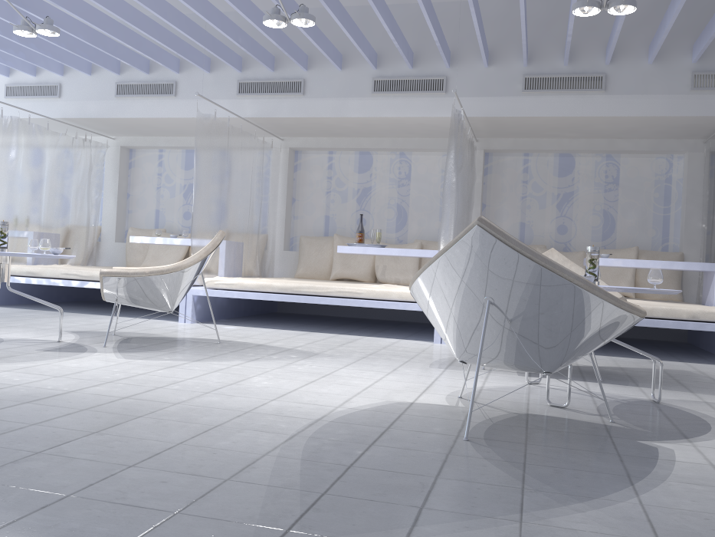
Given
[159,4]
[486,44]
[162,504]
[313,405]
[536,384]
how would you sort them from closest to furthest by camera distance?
[162,504] < [313,405] < [536,384] < [159,4] < [486,44]

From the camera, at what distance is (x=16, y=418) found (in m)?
2.25

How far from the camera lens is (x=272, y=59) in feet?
22.0

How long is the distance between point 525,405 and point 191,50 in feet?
16.6

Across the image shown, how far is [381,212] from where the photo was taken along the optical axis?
769cm

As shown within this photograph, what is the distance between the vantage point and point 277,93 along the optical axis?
6716 mm

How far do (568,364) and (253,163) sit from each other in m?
5.15

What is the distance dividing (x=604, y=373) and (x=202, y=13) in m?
3.96

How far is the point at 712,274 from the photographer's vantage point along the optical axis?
5613mm

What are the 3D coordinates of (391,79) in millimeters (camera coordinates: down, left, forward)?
(-1790, -320, 6424)

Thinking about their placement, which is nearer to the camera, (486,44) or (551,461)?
(551,461)

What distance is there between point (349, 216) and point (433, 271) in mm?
5324

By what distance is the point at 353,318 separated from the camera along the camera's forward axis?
7.37 metres

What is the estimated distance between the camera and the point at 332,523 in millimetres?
1484

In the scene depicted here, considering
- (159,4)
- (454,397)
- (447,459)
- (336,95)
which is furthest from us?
(336,95)

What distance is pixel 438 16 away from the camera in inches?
250

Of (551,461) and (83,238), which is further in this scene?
(83,238)

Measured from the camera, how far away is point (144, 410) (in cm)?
248

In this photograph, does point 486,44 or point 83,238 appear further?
point 83,238

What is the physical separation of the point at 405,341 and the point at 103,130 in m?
4.85

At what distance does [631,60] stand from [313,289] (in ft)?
11.2

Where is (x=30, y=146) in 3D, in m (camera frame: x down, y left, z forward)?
(-1.26, 3.37, 7.02)

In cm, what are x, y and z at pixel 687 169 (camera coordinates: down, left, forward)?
(-98, -327, 671)
